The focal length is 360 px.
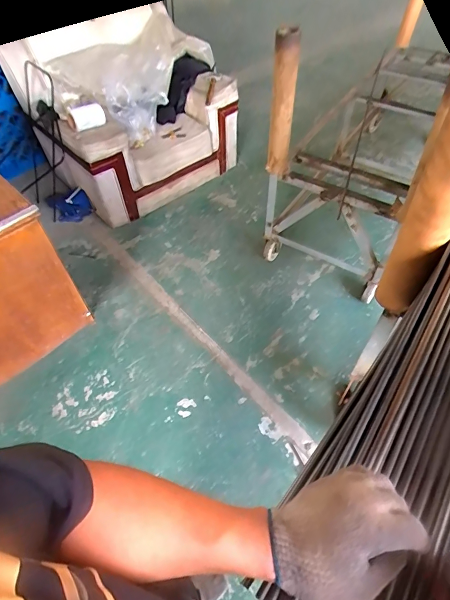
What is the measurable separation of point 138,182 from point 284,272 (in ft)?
3.178

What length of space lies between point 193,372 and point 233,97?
167.6cm

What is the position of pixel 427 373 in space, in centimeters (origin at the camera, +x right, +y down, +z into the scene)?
(29.0, 10.5, 52.2)

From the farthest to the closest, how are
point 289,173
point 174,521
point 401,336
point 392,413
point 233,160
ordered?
1. point 233,160
2. point 289,173
3. point 401,336
4. point 392,413
5. point 174,521

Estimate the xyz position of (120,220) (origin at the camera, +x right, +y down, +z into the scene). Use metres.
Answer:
(-0.596, -0.455, 2.076)

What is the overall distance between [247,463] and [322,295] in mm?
909

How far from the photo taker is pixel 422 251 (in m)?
0.709

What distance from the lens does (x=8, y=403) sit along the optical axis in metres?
1.725

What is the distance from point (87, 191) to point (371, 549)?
7.278ft

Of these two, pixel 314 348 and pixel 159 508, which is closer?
pixel 159 508

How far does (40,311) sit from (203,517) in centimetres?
130.8

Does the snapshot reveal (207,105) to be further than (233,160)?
No

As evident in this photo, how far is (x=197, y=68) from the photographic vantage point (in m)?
2.244

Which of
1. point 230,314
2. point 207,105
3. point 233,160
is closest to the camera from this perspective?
point 230,314

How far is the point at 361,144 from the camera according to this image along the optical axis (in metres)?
2.513

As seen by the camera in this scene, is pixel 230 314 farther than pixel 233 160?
No

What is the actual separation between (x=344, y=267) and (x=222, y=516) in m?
1.734

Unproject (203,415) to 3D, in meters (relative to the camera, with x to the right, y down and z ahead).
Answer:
(-0.090, 0.484, 1.532)

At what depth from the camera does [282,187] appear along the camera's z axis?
208.8cm

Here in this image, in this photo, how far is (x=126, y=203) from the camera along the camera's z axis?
7.033 ft

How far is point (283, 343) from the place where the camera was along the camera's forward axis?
173.9cm

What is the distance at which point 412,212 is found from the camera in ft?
2.219

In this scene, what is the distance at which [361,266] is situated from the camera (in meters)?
2.002
